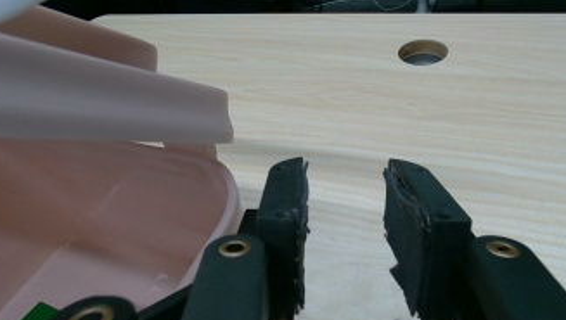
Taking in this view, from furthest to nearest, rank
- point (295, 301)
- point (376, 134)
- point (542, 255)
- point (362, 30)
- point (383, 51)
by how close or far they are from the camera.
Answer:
1. point (362, 30)
2. point (383, 51)
3. point (376, 134)
4. point (542, 255)
5. point (295, 301)

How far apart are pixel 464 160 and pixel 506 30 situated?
19.6 cm

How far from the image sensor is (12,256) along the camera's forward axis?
27.2 cm

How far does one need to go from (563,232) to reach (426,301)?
199 millimetres

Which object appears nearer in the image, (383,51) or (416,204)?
(416,204)

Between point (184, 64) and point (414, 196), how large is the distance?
0.434 metres

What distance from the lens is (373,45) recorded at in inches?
16.15

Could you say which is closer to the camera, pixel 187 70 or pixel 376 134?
pixel 376 134

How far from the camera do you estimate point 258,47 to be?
1.515 feet

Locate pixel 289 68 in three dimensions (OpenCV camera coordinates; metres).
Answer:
(0.008, -0.100, 0.414)

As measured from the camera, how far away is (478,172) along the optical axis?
261 mm

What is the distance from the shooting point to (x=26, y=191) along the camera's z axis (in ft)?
0.859

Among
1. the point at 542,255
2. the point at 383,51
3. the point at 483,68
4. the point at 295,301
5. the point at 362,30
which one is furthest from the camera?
the point at 362,30

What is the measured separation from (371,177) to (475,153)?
8.1 cm

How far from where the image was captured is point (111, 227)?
0.273m

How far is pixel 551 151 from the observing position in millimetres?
258

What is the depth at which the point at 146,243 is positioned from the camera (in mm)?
260

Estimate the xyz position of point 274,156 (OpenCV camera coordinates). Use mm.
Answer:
(-7, -3, 322)

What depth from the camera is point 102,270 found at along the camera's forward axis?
0.903 feet

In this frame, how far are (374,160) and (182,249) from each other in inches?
6.14

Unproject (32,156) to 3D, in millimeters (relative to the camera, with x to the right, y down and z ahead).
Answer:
(-158, -2, 249)

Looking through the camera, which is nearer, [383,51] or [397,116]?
[397,116]

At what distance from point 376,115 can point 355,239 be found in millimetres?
128
